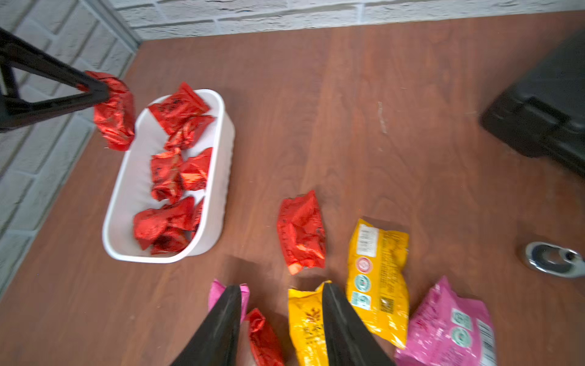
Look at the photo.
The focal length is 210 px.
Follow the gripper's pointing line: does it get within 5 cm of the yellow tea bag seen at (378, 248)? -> No.
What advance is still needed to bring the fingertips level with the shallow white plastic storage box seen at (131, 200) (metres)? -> 0.208 m.
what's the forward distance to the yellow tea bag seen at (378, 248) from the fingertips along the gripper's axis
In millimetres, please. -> 103 mm.
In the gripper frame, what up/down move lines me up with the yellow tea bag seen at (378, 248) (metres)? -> Down 0.069 m.
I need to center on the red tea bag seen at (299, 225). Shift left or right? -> Right.
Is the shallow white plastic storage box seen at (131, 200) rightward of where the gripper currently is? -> No.
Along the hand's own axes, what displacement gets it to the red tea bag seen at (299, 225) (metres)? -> Right 0.017 m; down 0.075 m; forward 0.146 m.
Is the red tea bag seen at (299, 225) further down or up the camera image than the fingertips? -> Up.
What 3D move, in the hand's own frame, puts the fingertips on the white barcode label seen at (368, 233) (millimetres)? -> Right 95 mm; down 66 mm; forward 123 mm.
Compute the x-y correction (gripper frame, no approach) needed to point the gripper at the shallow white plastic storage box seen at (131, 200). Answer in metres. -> Left 0.240 m; down 0.079 m.
